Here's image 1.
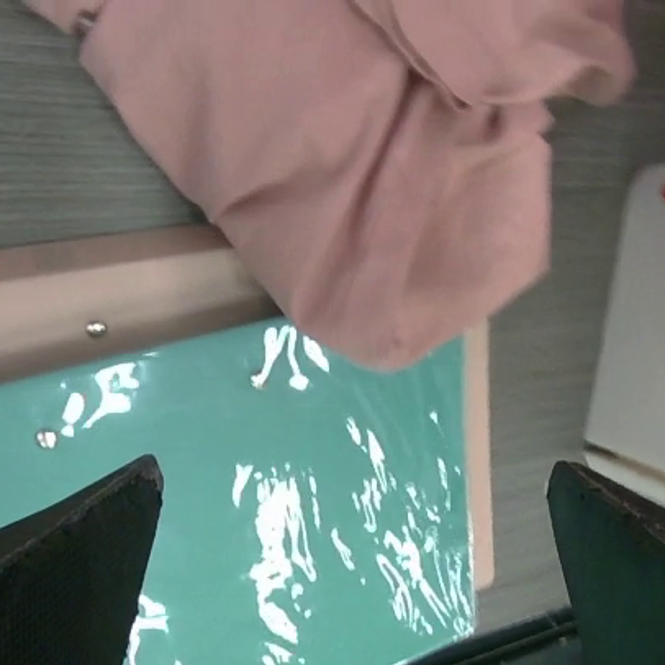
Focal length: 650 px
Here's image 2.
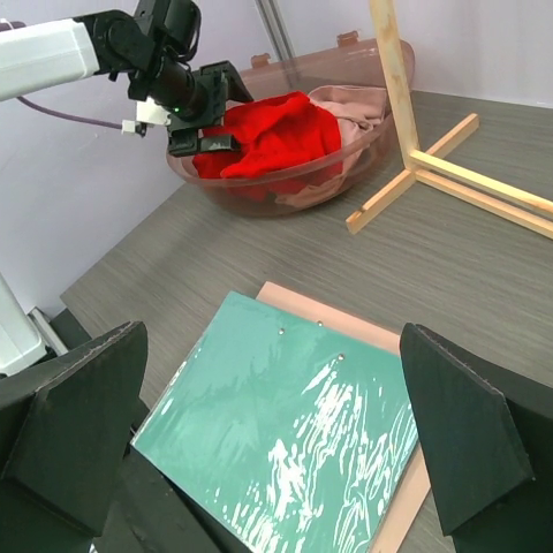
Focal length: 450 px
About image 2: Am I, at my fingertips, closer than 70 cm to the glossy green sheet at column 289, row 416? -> yep
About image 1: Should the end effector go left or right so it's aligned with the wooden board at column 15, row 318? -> Measured against the claw, the wooden board at column 15, row 318 lies left.
